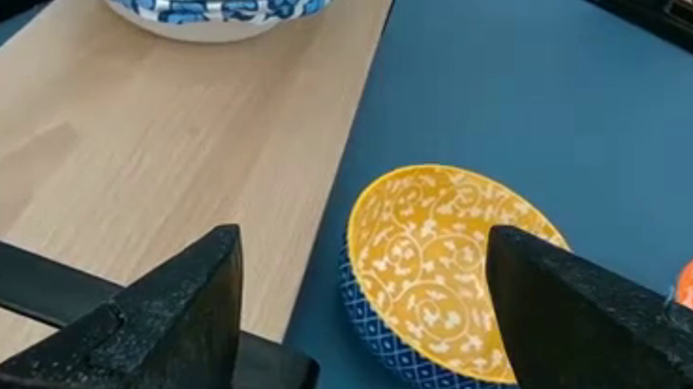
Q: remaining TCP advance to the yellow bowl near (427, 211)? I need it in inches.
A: 8.3 in along the approach axis.
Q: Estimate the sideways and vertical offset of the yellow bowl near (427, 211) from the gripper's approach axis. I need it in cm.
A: Go 5.5 cm to the right and 9.3 cm down.
